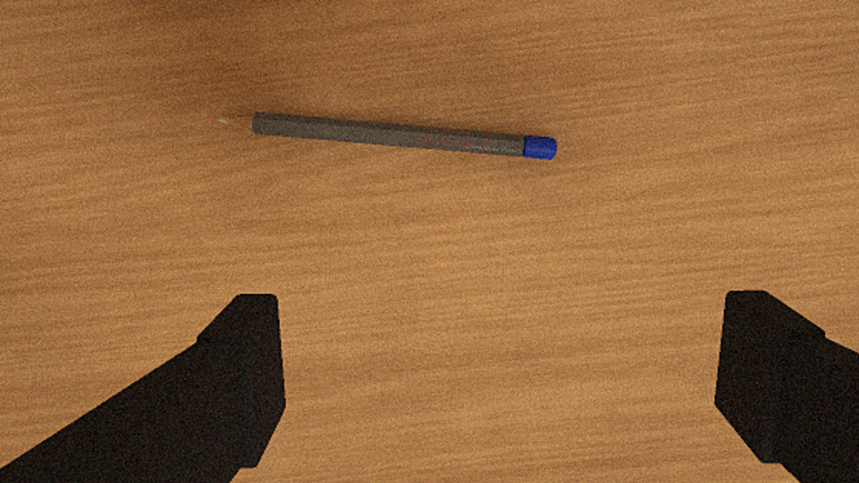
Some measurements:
Query: Measured only along the gripper's pointing direction, how far away from the fingertips is the pencil seen at (395, 134)? A rough figure will do.
Result: 7 centimetres.
Query: How far sideways must you move the gripper to be aligned with the pencil seen at (395, 134)? A rough figure will do.
Result: Left: 3 centimetres.
Query: Does the surface at (749, 208) lie left or right of the jaws?
Result: Right.
Query: how much to nudge the hand left or right for the surface at (278, 157)
A rough figure will do.
Result: Left: 7 centimetres.
Query: Up or down, in the image from the gripper's camera, to point the fingers at the pencil seen at (395, 134)?
Result: Up.
Query: In the left-right direction, how far is the surface at (638, 451) from the fingers? A rough figure will do.
Result: Right: 6 centimetres.
Query: How far does the arm still need to advance before the fingertips are even with the surface at (278, 157)? A rough figure will do.
Result: 8 centimetres.
Query: gripper cam: up or down to line up with the surface at (278, 157)?
Result: Up.
